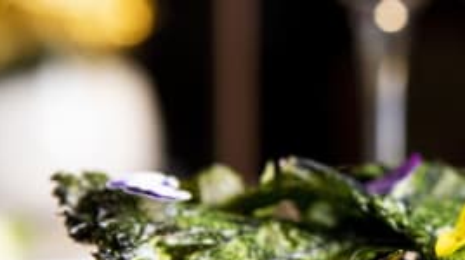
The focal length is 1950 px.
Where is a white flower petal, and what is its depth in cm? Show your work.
Pixel: (150, 186)
Edges: (110, 179), (189, 195)
Size in pixels = sqrt((189 - 110)^2 + (195 - 179)^2) = 81 px
Actual size: about 1.5 cm
Distance = focal length * actual size / size in pixels = 1950 * 1.5 / 81 = 36.1 cm
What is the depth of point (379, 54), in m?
0.790
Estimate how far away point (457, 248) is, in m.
0.353
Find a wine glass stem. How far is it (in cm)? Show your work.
Pixel: (382, 89)
Edges: (368, 16), (387, 162)
Size in pixels = sqrt((387 - 368)^2 + (162 - 16)^2) = 147 px
Actual size: about 5.8 cm
Distance = focal length * actual size / size in pixels = 1950 * 5.8 / 147 = 76.9 cm
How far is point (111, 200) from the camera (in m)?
0.359
